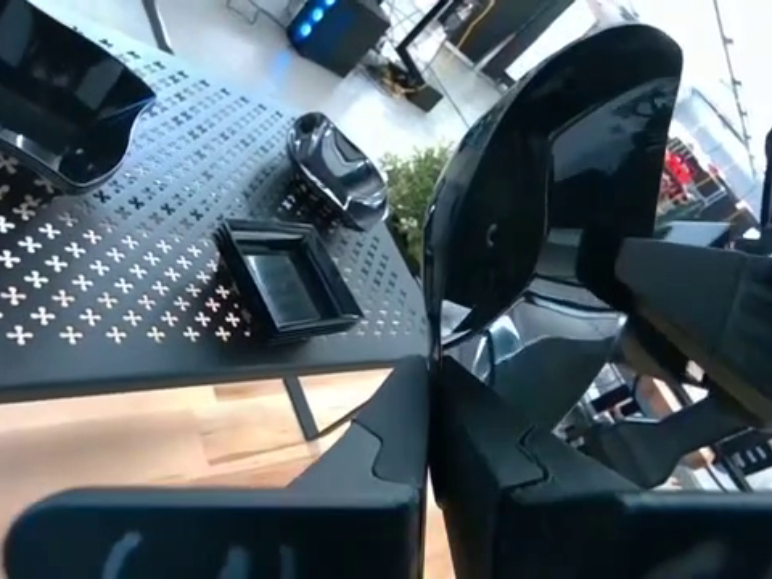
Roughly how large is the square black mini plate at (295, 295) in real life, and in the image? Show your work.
Actual size ≈ 6.4 cm
Edges: (261, 222), (315, 335)
Apparent size = √((315 − 261)² + (335 − 222)²) = 125 px
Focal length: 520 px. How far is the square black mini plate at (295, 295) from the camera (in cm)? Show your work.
Depth = focal length × actual size / apparent size = 520 × 6.4 / 125 = 26.6 cm
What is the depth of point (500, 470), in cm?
6.3
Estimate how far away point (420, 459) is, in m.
0.065
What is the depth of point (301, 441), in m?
0.443
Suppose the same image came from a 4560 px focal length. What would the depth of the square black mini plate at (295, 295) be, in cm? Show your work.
Depth = focal length × actual size / apparent size = 4560 × 6.4 / 125 = 233.5 cm
